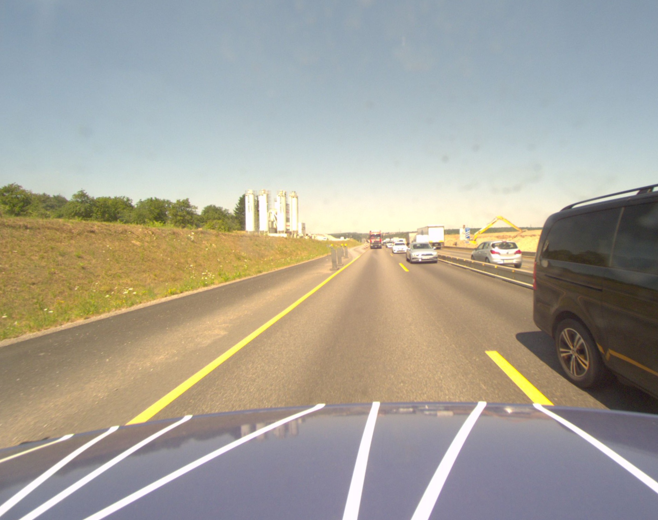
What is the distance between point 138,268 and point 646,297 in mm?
17893

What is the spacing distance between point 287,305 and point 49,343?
4614 mm

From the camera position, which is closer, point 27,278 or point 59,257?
point 27,278

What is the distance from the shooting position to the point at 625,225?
2273 mm

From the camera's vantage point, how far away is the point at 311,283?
13468 millimetres

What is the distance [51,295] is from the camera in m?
11.5

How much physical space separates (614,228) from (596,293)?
595mm

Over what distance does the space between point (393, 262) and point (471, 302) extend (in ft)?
49.6

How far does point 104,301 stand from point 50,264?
8.58 feet

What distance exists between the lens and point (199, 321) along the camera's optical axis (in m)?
7.79

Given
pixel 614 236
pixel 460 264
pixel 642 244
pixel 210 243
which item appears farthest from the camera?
pixel 210 243

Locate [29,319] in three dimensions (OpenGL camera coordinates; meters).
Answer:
(-7.79, -1.54, -9.78)

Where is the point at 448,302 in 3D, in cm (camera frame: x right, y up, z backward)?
(324, -113, -803)

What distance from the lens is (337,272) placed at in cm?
1766

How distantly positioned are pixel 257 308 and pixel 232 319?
121 centimetres

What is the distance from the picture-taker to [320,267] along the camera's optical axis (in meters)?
22.3

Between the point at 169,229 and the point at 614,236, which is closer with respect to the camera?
the point at 614,236

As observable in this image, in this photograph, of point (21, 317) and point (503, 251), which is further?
point (503, 251)

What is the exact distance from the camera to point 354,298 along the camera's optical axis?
30.8 ft

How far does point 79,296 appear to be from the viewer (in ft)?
39.6

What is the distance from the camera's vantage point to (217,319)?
25.8 ft

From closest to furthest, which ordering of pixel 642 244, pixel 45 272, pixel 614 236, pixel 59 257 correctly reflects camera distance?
pixel 642 244 < pixel 614 236 < pixel 45 272 < pixel 59 257

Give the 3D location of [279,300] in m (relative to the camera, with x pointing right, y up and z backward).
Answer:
(-1.37, -1.21, -9.85)
